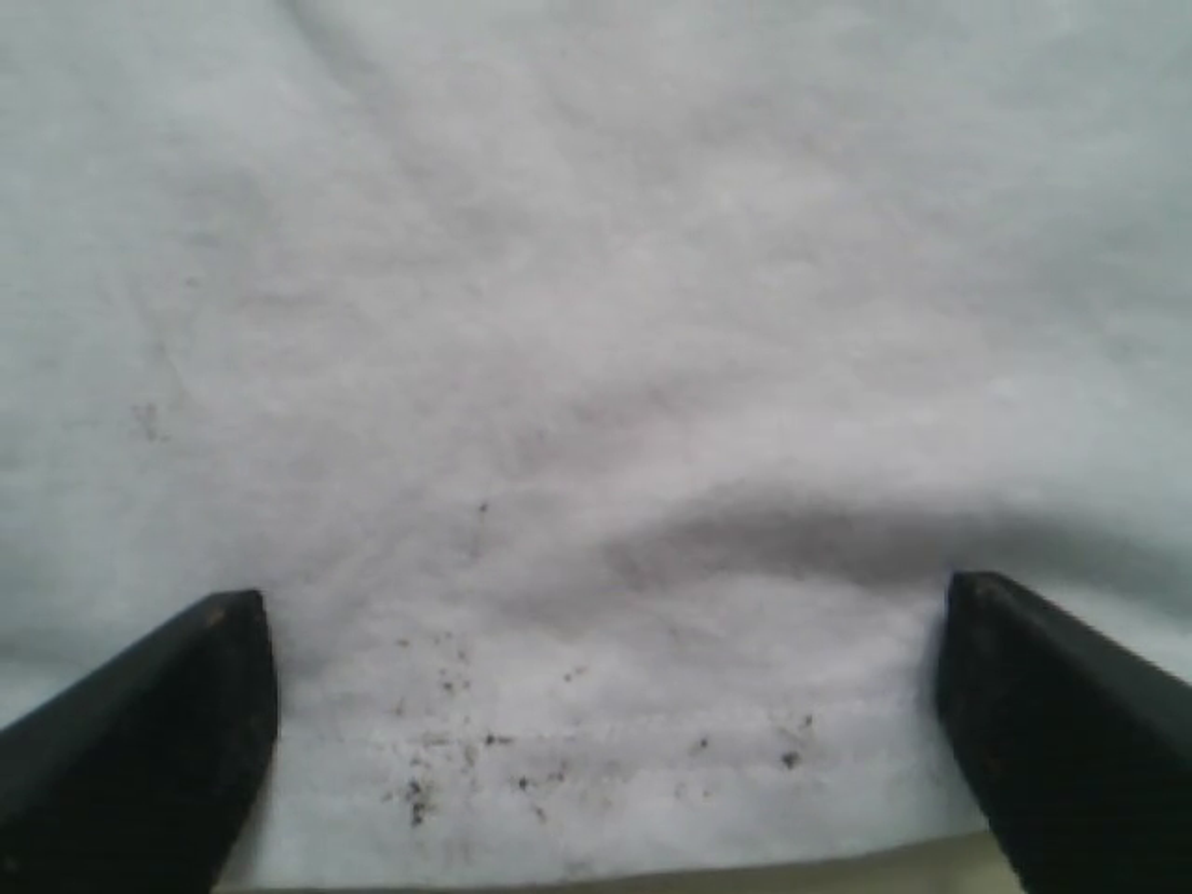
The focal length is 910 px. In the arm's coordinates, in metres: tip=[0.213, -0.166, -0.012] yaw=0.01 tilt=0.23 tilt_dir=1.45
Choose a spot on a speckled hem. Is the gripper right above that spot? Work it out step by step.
Speckled hem: at (596, 727)
Going straight down, the gripper lands at: (604, 639)
Gap right in the picture ≈ -0.001 m
Gap up in the picture ≈ -0.012 m
Picture right, in the arm's axes = (cos(yaw), sin(yaw)) = (cos(0.01), sin(0.01)) = (1.000, 0.010)
Picture up, in the arm's axes = (-sin(yaw), cos(yaw)) = (-0.010, 1.000)
Move = gap right · picture right + gap up · picture up = -0.001 · (1.000, 0.010) + (-0.012) · (-0.010, 1.000) = (-0.001, -0.012) m
Target = tip + move = (0.213, -0.166) + (-0.001, -0.012) = (0.212, -0.178) m
Distance to move = √((-0.001)² + (-0.012)²) = 0.012 m
Lined up (within 0.02 m)? 0.012 < 0.02, so yes
